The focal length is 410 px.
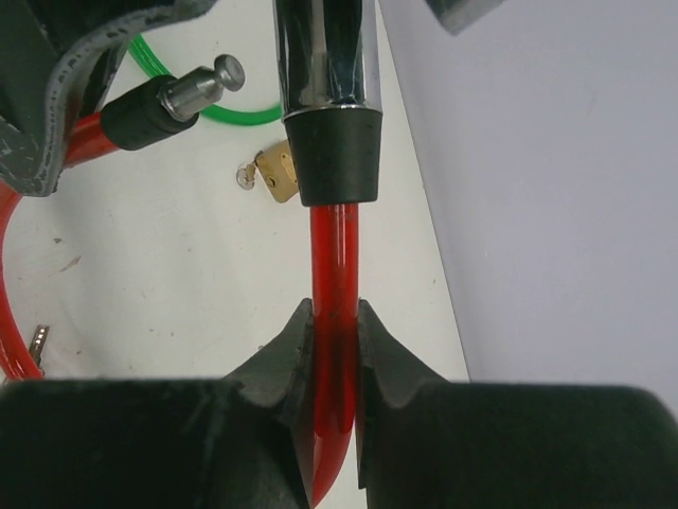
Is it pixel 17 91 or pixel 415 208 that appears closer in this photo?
pixel 17 91

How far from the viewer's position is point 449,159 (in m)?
0.61

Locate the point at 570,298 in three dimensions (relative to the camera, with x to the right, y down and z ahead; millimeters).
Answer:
(332, 59, 591)

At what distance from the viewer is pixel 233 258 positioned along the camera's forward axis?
0.36m

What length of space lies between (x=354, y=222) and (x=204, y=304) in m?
0.26

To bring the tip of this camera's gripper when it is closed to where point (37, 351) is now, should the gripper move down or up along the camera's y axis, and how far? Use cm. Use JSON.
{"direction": "down", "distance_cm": 3.9}

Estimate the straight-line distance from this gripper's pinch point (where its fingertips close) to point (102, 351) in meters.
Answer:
0.21

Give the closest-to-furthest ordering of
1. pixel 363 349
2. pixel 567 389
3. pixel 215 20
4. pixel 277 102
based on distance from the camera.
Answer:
pixel 567 389 < pixel 363 349 < pixel 215 20 < pixel 277 102

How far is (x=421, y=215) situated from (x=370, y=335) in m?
0.52

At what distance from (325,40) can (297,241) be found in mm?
323

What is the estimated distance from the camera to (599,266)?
21.68 inches

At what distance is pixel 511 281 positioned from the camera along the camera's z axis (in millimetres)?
632

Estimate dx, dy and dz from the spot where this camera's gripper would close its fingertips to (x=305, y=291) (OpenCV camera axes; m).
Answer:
(-0.034, 0.017, 0.271)

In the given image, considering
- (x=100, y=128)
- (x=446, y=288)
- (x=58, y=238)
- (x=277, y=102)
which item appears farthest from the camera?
(x=446, y=288)

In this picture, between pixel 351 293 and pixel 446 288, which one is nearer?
pixel 351 293

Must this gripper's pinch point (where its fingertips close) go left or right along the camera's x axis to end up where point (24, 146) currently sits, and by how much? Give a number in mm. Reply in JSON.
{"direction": "left", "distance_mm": 95}

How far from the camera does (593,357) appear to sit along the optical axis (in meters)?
0.61

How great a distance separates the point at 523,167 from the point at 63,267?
53.3 cm

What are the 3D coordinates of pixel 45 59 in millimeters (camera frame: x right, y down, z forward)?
(-67, -45, 93)

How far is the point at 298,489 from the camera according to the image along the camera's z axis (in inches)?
3.01

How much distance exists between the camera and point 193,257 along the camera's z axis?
12.87 inches

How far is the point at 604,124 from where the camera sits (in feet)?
1.58

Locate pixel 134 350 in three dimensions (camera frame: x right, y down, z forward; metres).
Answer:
(-0.146, 0.066, 0.289)

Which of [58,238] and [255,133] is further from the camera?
[255,133]

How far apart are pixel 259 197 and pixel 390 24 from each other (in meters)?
0.37

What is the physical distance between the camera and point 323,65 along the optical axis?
0.10 meters

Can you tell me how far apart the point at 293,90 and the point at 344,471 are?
451mm
